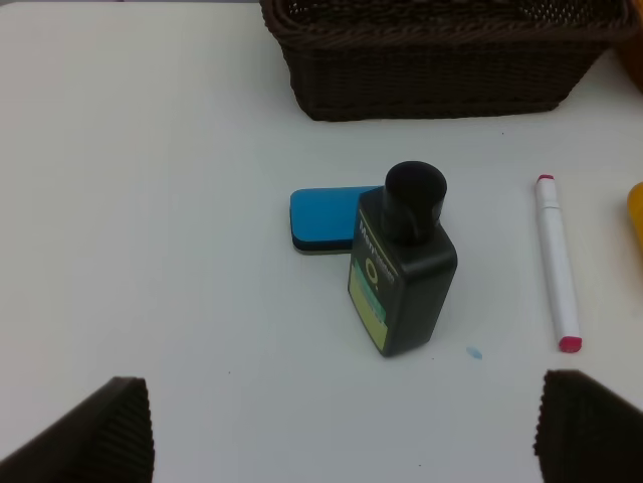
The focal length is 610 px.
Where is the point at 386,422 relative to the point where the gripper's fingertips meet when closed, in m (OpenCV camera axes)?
(0.033, 0.078, 0.253)

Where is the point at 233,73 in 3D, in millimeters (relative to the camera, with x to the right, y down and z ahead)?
(-84, -155, 553)

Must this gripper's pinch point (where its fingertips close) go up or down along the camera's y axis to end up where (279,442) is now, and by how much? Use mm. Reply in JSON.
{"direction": "down", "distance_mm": 87}

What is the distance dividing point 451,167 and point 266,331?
21.2cm

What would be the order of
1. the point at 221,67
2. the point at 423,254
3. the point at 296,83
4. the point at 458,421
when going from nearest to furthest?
the point at 423,254 < the point at 458,421 < the point at 296,83 < the point at 221,67

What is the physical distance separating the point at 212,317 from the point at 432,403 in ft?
0.507

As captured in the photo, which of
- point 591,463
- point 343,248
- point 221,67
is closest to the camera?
point 591,463

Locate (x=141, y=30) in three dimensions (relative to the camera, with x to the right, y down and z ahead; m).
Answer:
(-0.175, -0.203, 0.580)

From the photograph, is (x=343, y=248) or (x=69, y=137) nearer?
(x=343, y=248)

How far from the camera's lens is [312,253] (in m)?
0.445

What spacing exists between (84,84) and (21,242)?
168mm

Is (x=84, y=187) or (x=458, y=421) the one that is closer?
(x=458, y=421)

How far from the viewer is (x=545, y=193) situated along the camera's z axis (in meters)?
0.476

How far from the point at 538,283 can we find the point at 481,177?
0.104 metres

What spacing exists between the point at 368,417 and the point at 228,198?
198 millimetres

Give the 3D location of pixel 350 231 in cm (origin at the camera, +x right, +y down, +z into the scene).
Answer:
(1.7, -1.0, 43.9)

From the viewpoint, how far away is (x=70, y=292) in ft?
1.363

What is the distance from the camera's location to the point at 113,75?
1.776ft

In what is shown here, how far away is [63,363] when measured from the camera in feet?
1.265

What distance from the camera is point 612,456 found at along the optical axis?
0.094m

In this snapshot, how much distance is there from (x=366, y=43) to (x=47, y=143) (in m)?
0.264

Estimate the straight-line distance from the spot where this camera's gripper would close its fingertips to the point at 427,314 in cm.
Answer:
24.6

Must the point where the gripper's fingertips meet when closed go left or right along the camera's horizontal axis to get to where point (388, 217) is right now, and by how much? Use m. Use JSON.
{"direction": "right", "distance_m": 0.029}

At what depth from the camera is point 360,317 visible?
1.367ft

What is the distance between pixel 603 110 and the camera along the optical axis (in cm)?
55.6

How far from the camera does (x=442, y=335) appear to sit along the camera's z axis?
41.4cm

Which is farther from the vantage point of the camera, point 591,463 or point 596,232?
point 596,232
